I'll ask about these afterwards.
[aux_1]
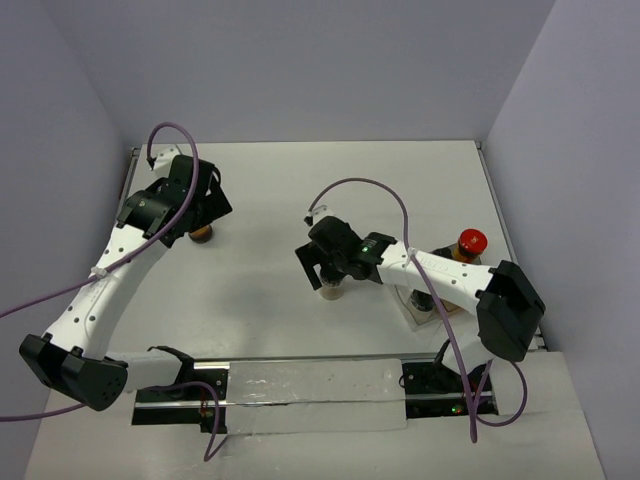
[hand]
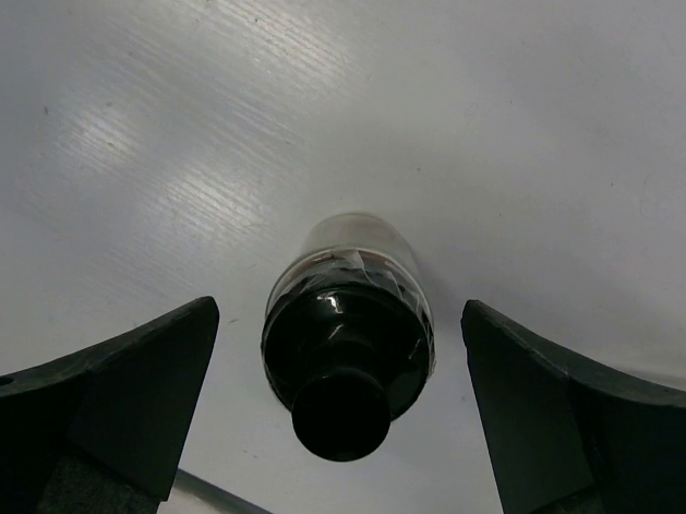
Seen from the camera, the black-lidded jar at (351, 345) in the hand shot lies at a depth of 10.5cm.
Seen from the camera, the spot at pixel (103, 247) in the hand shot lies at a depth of 24.0cm.
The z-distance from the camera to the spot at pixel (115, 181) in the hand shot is 23.0cm.
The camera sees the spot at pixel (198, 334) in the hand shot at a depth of 13.4cm.
